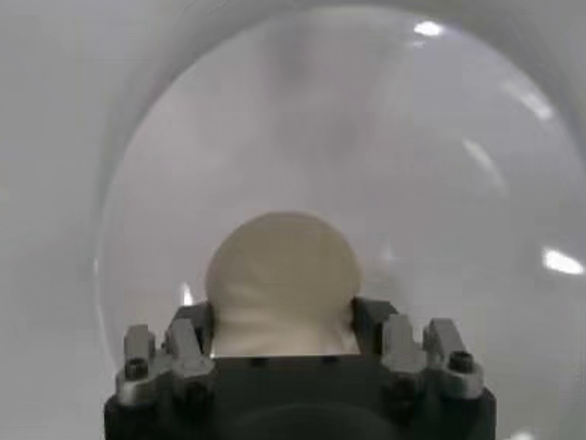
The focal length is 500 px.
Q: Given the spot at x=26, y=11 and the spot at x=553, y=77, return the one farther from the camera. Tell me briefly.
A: The spot at x=553, y=77 is further away.
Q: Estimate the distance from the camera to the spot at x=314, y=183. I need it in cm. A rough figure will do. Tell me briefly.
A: Approximately 32 cm.
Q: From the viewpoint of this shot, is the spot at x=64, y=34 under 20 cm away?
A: no
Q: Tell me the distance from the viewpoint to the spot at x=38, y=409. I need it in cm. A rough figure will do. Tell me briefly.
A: About 31 cm.
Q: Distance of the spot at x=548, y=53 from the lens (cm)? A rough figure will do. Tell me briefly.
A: The camera is 34 cm from the spot at x=548, y=53.
